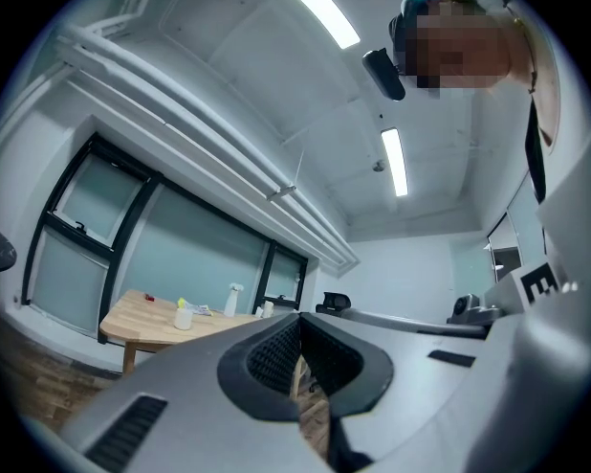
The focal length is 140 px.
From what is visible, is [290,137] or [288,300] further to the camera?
[288,300]

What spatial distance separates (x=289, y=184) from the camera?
50.20 inches

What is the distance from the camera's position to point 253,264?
1852mm

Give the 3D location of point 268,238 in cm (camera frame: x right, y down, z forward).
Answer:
(-38.7, 3.4, 202.3)

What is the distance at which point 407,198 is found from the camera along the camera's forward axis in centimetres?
257.1

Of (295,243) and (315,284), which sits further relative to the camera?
(315,284)

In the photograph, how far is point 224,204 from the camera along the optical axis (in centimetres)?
138.7

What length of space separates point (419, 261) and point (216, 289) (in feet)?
10.749

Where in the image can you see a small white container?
[184,317]

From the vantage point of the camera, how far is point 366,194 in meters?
2.699

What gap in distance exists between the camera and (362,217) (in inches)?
130.62

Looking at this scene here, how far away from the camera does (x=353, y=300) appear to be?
2633 millimetres

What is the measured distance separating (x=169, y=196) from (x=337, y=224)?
284.3cm

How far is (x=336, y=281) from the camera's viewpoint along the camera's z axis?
117.38 inches

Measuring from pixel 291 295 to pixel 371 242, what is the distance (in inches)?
79.83

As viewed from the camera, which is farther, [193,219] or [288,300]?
[288,300]

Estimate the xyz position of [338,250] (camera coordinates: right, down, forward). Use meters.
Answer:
(0.773, 0.252, 2.553)

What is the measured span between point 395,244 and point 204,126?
3.403 meters
